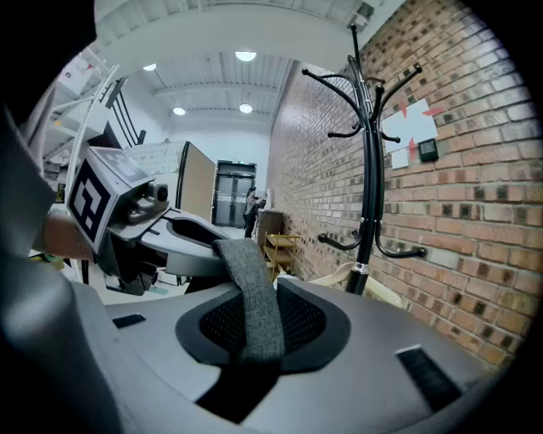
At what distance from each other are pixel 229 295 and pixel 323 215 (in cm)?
117.3

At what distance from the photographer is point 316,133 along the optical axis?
50.38 inches

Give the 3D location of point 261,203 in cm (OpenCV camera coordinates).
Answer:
(-26.1, -36.9, 362.5)

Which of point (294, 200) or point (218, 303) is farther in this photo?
point (294, 200)

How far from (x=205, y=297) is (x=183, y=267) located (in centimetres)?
4.9

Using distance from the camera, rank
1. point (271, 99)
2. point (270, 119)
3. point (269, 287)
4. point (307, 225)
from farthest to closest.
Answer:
point (270, 119), point (271, 99), point (307, 225), point (269, 287)

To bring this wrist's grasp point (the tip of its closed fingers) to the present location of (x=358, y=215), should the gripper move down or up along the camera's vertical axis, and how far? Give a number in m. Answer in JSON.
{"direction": "up", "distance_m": 0.060}

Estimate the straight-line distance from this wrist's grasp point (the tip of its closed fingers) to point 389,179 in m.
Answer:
0.781

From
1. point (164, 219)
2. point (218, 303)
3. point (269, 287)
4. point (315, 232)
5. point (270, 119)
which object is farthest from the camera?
point (270, 119)

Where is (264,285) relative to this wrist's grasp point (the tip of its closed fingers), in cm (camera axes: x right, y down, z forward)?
(0.2, 0.3, -0.9)

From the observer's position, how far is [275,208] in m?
3.112

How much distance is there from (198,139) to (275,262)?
18.919 ft

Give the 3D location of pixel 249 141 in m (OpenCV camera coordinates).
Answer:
(-0.921, -3.156, 4.927)

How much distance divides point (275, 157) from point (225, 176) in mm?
2479

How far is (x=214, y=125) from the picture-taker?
4581 millimetres

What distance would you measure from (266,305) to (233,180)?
5519mm

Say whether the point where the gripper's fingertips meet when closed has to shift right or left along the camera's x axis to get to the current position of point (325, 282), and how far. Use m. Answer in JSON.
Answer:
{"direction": "right", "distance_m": 0.175}

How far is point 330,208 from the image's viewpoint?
3.405 feet

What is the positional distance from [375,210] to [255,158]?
17.822 ft

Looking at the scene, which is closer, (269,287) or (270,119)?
(269,287)

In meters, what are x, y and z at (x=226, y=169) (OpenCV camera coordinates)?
(-1.844, -1.971, 5.065)

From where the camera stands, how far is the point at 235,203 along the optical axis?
5.247 m

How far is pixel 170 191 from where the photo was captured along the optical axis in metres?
1.137

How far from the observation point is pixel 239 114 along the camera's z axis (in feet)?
15.491

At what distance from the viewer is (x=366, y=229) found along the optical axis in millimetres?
268

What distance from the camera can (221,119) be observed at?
461.1 centimetres

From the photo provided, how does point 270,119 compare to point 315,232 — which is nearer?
point 315,232
